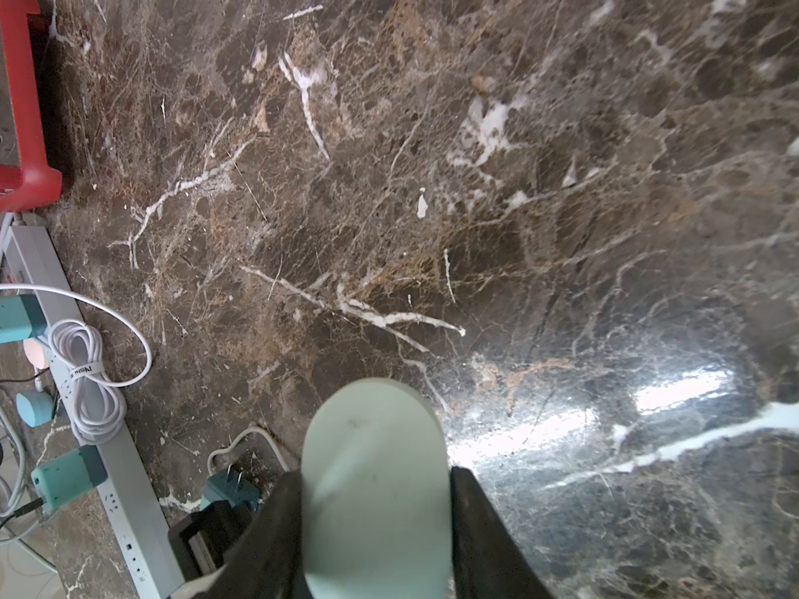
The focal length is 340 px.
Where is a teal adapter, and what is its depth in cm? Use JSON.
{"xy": [10, 319], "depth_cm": 34.4}
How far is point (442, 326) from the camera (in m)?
0.188
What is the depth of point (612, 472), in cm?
16.0
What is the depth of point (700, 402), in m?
0.140
